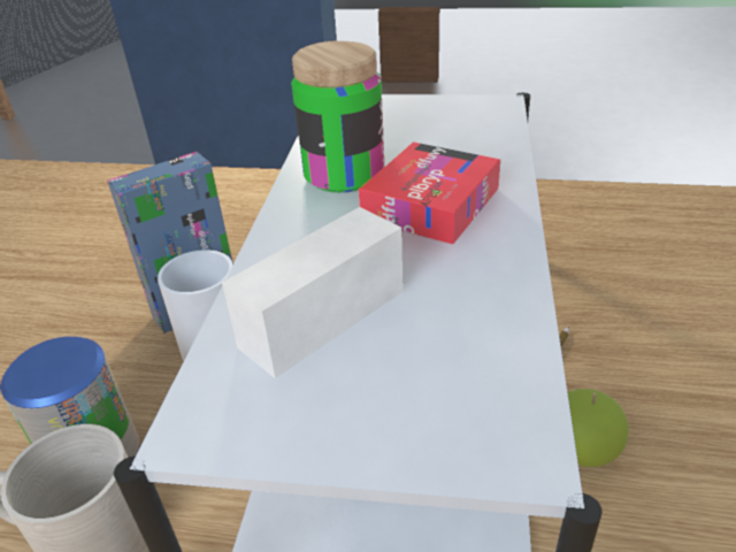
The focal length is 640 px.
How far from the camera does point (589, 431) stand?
0.483 m

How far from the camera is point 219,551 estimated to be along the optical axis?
0.474 metres

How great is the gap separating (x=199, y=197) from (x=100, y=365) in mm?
200

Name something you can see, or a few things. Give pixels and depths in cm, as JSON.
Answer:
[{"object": "can", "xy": [67, 391], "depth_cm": 46.0}, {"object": "block", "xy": [314, 289], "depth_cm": 34.6}, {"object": "box", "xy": [168, 220], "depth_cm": 61.1}, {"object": "jar", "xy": [338, 114], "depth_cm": 46.7}]

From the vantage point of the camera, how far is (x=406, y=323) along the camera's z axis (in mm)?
384

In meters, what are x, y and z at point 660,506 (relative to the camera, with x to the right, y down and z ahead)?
(0.220, 0.173, 0.484)

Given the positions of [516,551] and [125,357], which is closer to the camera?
[516,551]

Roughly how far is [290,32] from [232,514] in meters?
1.605

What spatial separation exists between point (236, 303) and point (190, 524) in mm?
239

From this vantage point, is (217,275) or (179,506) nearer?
(179,506)

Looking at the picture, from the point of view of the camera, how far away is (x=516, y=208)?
1.576 ft

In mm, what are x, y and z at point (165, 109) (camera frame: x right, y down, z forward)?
(-648, -530, 2055)

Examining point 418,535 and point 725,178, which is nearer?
point 418,535

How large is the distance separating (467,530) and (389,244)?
230mm

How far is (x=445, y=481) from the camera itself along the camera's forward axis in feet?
0.970

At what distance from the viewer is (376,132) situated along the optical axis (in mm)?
492

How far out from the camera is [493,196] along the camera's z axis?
497mm

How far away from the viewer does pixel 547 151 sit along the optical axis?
2.784 metres
